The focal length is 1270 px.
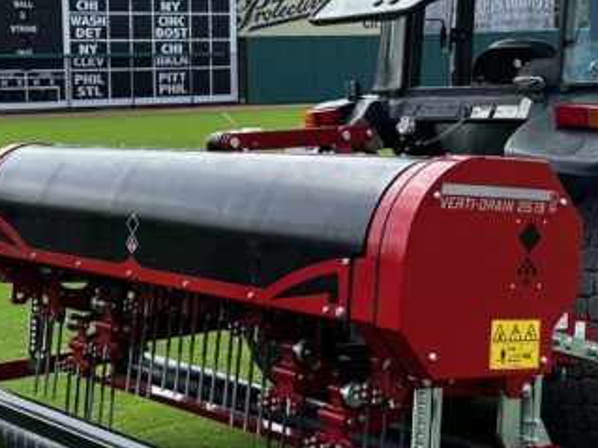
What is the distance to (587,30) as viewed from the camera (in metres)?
3.90

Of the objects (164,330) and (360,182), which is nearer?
(360,182)

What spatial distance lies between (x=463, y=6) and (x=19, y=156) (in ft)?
5.61

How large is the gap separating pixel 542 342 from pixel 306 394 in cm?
75

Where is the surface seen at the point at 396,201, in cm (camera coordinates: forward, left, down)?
(290, -22, -5)

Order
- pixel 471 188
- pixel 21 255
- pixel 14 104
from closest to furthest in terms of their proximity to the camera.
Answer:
pixel 471 188
pixel 21 255
pixel 14 104

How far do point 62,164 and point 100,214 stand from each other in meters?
0.38

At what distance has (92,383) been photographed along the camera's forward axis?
4290 mm

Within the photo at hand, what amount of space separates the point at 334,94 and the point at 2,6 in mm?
8961

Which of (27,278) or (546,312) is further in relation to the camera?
(27,278)

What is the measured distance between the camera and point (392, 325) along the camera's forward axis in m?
2.84

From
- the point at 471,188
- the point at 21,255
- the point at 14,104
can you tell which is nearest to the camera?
the point at 471,188

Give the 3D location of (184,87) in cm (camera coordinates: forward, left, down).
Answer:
(3112, 275, -331)

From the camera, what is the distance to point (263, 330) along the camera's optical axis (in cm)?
353

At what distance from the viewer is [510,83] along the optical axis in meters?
4.26

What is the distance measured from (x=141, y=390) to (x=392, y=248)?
1.59 metres

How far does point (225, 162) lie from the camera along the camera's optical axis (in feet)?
11.5

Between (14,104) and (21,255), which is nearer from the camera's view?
(21,255)

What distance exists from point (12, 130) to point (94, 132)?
8.34 feet

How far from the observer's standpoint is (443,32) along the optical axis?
15.6 feet

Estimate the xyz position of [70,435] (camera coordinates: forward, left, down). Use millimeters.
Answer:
(3363, 586, 546)

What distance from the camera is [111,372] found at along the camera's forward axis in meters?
4.37

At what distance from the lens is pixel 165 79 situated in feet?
101
